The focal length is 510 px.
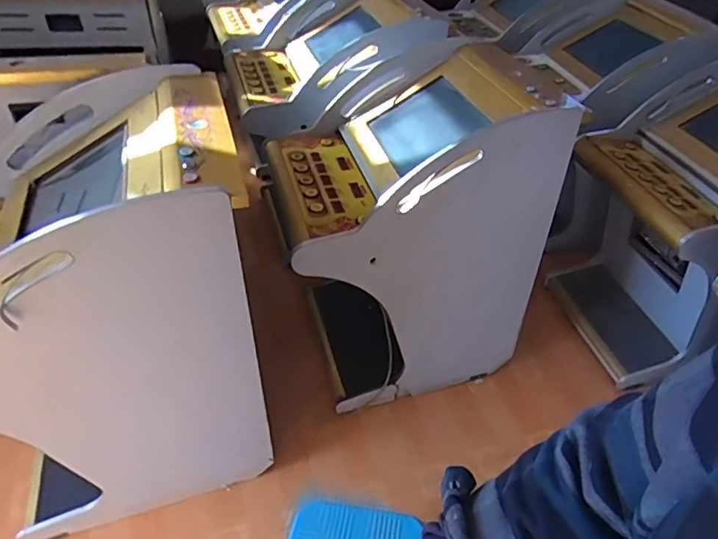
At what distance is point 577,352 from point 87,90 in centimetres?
179.3

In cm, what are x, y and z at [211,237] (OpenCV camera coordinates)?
(-27.8, -6.0, 99.6)

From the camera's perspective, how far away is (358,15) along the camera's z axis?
6.776 feet

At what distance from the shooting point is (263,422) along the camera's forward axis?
4.637ft

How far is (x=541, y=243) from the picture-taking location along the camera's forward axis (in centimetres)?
170.3

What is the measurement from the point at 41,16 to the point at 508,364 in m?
2.078

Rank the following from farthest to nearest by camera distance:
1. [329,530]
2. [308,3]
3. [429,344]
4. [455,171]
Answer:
[308,3] → [429,344] → [455,171] → [329,530]

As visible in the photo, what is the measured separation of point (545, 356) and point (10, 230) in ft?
5.599

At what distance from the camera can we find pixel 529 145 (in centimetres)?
130.0

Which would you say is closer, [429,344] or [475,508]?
[475,508]

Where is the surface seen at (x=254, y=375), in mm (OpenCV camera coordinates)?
(-258, 263, 1290)

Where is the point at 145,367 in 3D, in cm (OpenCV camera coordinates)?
(-47.9, 22.2, 119.1)

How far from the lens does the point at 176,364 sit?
3.979 ft

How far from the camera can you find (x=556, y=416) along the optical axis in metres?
1.760

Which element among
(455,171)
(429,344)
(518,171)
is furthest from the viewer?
(429,344)

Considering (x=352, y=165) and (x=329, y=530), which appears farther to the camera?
(x=352, y=165)

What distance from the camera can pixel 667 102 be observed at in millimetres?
1762

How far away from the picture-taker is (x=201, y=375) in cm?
125.1

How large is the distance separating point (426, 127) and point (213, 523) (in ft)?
4.168

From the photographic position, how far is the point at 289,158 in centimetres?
157.0

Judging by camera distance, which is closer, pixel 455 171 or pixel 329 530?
pixel 329 530

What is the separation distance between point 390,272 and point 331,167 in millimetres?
383

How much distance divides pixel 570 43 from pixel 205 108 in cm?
204.1
